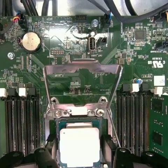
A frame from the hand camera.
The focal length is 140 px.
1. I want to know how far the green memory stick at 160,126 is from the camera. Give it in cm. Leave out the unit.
13.7
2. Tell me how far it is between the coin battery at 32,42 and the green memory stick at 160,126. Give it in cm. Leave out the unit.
15.8
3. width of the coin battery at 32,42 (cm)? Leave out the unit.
2.1
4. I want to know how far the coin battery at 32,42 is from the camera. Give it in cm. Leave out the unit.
14.9
